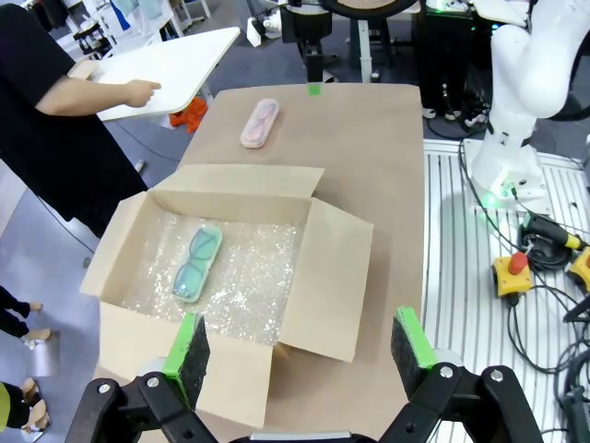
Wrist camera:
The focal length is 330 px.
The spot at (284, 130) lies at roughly 82 centimeters from the camera.
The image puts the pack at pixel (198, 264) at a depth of 62 centimeters.
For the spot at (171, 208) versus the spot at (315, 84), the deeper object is the spot at (171, 208).
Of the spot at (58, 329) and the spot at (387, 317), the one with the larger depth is the spot at (58, 329).
